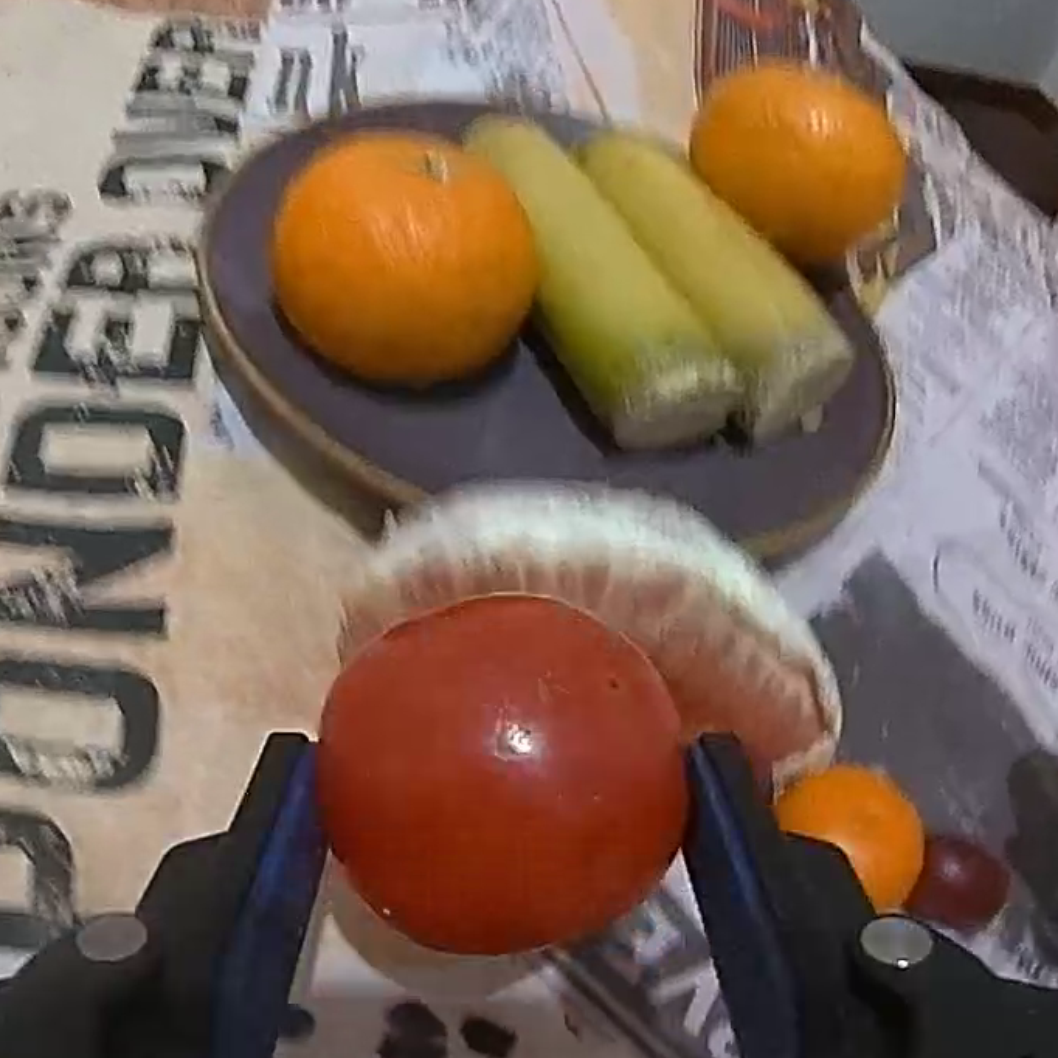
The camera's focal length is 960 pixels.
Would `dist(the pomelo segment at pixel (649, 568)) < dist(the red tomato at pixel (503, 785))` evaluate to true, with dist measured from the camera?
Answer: No.
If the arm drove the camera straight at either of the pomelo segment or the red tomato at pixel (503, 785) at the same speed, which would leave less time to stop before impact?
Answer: The red tomato.
